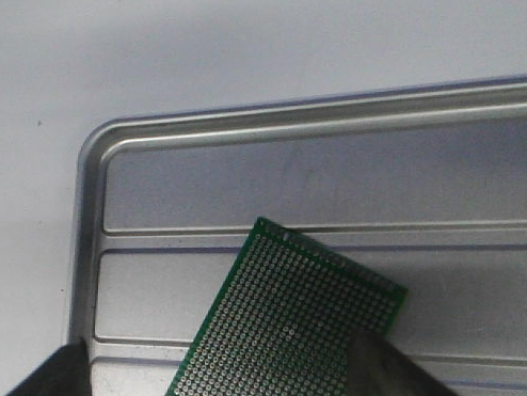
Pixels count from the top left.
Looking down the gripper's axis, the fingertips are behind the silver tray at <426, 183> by 85 millimetres.
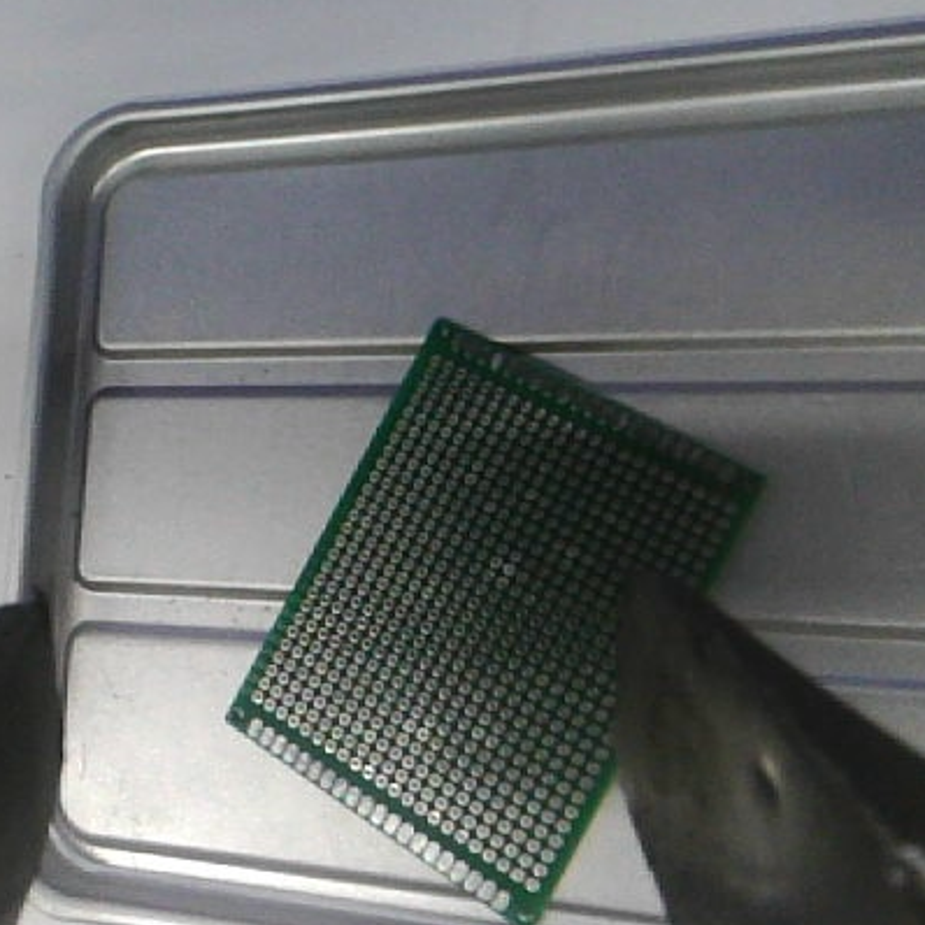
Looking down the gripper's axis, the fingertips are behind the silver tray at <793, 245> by 85 millimetres.
